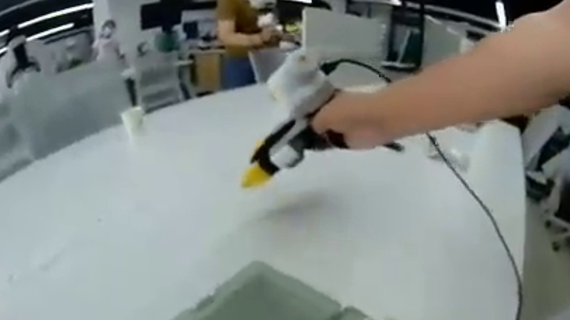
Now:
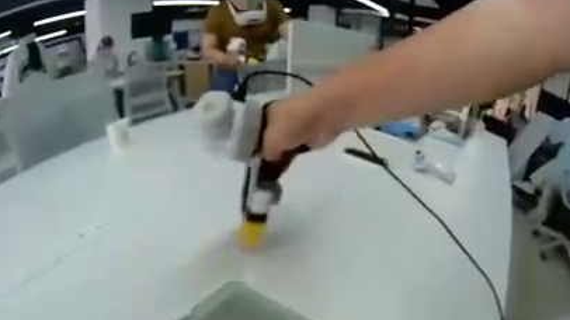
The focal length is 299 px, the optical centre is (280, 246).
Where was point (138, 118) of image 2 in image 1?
[150, 107]
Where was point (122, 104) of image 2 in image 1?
[134, 93]
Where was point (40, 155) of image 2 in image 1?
[53, 144]
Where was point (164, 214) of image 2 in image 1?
[184, 197]
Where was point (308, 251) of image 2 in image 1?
[329, 233]
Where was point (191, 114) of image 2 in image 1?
[205, 101]
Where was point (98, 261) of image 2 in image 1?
[118, 245]
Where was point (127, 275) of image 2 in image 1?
[148, 257]
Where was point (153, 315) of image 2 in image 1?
[176, 295]
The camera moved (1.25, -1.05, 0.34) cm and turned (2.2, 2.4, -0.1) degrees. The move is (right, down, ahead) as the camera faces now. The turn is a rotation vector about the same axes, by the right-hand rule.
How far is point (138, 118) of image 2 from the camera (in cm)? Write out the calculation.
In image 1: (150, 107)
Lens distortion: too large to triangulate
Estimated depth ~ 231.4 cm
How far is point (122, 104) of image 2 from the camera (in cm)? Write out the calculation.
In image 1: (134, 93)
Lens distortion: too large to triangulate
Estimated depth ~ 214.6 cm
